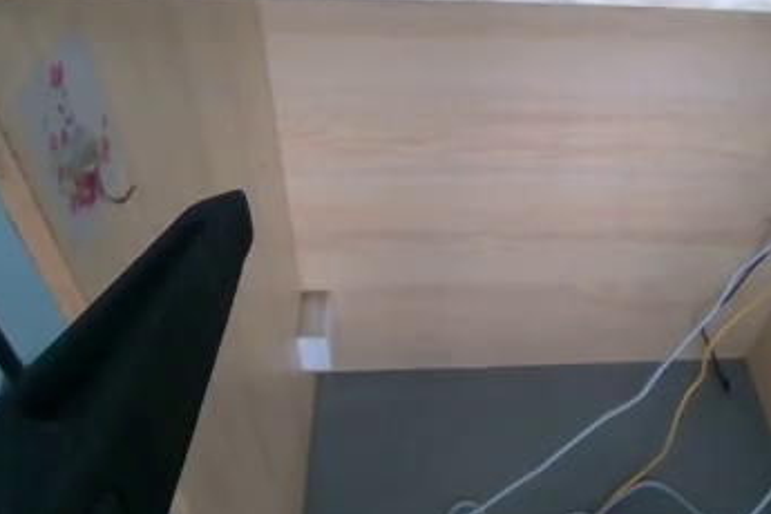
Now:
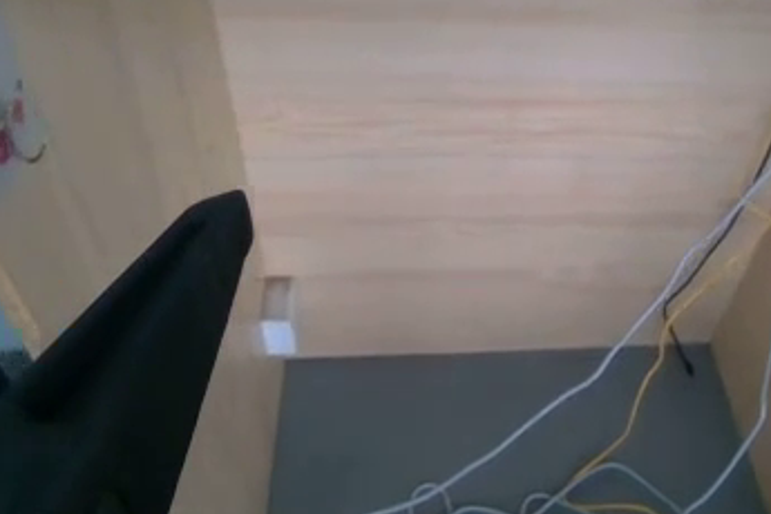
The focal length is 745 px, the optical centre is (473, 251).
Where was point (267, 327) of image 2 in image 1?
[303, 342]
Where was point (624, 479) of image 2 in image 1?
[664, 498]
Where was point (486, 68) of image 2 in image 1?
[536, 84]
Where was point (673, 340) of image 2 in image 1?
[712, 356]
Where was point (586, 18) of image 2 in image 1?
[641, 35]
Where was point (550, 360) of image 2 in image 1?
[586, 376]
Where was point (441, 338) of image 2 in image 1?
[476, 353]
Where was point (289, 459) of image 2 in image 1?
[325, 477]
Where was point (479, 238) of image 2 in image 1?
[520, 254]
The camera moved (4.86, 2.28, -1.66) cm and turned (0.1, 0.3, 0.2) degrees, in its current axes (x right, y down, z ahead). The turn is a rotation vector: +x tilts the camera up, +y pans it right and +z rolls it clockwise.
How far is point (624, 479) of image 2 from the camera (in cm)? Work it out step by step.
Same point in image 1: (664, 498)
Lens distortion: small
Corrected for the turn = (664, 498) rotated by (-0.1, -0.3, -0.2) degrees = (661, 498)
Parallax in x = 661 - 624 = 37 px
Pixels from centre = 661 - 473 = 188 px
Depth = (focal length * move right - pixels from centre * move ahead) / parallax = (745 * 4.86 - 188 * (-1.66)) / 37 = (3620.7 - (-312.08)) / 37 = 3932.78 / 37 = 106.3 cm
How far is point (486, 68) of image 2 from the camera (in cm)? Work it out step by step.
Same point in image 1: (536, 84)
Lens distortion: small
Corrected for the turn = (536, 84) rotated by (-0.1, -0.3, -0.2) degrees = (531, 85)
Parallax in x = 531 - 486 = 45 px
Pixels from centre = 531 - 473 = 58 px
Depth = (focal length * move right - pixels from centre * move ahead) / parallax = (745 * 4.86 - 58 * (-1.66)) / 45 = (3620.7 - (-96.28)) / 45 = 3716.98 / 45 = 82.6 cm
